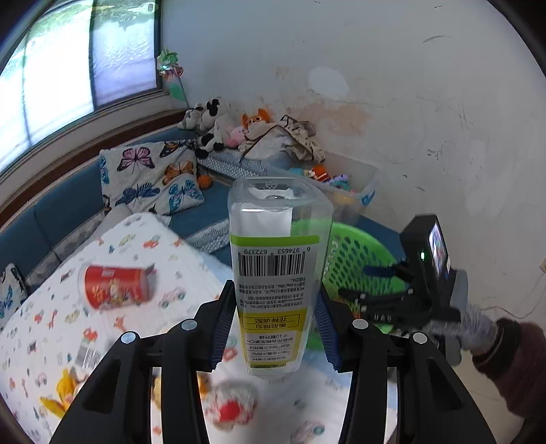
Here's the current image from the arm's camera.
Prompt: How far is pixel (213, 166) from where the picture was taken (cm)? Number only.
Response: 116.6

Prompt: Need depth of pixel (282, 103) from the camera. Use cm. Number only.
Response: 93.3

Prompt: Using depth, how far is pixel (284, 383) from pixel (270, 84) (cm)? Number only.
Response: 118.2

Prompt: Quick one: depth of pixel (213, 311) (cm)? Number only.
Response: 8.6

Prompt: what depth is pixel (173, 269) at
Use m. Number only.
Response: 0.351

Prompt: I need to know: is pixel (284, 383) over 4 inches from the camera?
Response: Yes.

